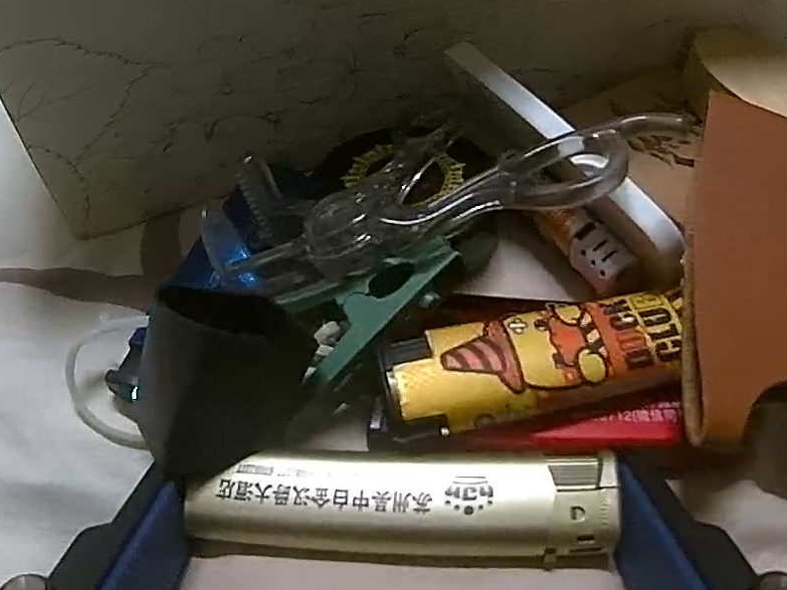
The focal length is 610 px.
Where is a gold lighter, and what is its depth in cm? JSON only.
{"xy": [349, 502], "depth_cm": 10.2}
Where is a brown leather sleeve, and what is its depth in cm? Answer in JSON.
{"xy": [775, 283], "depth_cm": 10.8}
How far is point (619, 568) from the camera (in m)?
0.100
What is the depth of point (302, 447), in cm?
11.8
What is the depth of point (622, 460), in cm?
10.6
